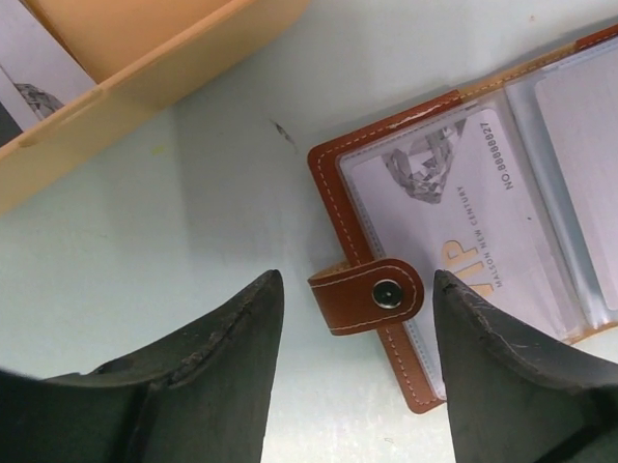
<question>Has pixel 115,220 got more than 120 mm of space between it and the camera? Yes or no?</question>
<answer>yes</answer>
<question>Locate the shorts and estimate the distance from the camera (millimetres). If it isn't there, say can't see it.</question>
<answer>can't see it</answer>
<question>Where in the image do you see the counter, and how far from the camera (in millimetres)? If it isn't there, say can't see it.</question>
<answer>179,208, 162 mm</answer>
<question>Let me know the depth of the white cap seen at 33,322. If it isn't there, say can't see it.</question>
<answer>can't see it</answer>
<question>From this vantage point, how far off is the orange tray seen at 179,52? If it isn't there, say can't see it.</question>
<answer>116 mm</answer>
<question>Point to the card holder. If it isn't there, say can't see it.</question>
<answer>542,186</answer>
<question>Which is at a greater distance from the camera, pixel 232,356 or pixel 63,292?</question>
<answer>pixel 63,292</answer>
